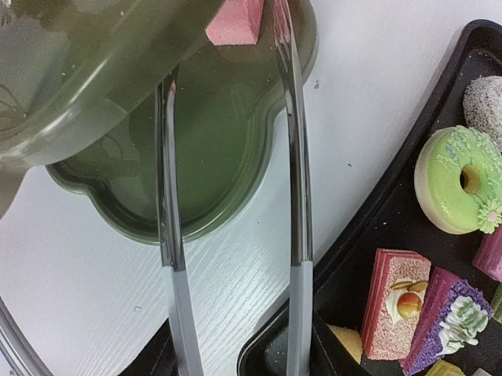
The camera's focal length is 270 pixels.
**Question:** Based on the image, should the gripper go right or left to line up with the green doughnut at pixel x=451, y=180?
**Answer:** right

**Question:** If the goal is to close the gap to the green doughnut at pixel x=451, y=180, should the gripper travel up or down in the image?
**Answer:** up

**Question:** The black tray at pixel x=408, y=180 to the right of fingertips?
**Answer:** yes

